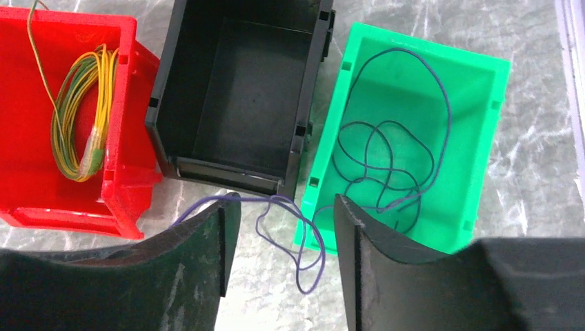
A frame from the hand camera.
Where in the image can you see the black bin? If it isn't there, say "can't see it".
(242, 90)

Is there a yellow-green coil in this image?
yes

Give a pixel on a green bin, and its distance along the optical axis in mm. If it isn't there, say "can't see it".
(477, 145), 213 mm

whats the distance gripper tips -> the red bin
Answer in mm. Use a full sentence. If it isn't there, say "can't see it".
Measured from the fingertips, the red bin is 153 mm away.

